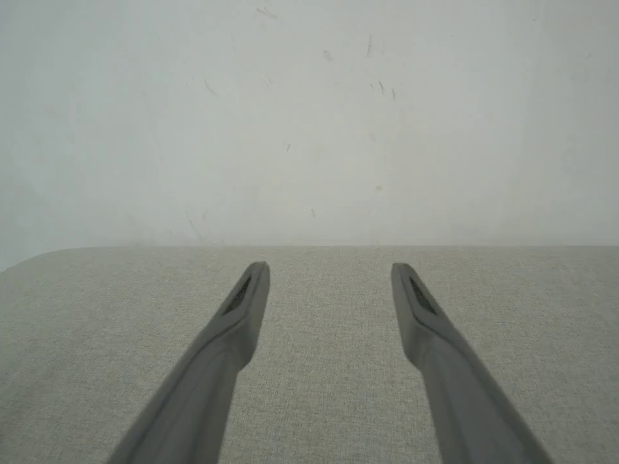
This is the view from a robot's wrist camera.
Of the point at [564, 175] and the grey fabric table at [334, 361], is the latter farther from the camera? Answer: nope
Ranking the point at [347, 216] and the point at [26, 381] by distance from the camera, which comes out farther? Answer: point at [347, 216]
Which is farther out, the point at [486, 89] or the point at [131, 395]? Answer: point at [486, 89]
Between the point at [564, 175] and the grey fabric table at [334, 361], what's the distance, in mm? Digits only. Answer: 483
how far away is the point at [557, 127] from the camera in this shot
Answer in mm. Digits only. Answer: 443
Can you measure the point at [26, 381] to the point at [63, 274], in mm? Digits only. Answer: 234
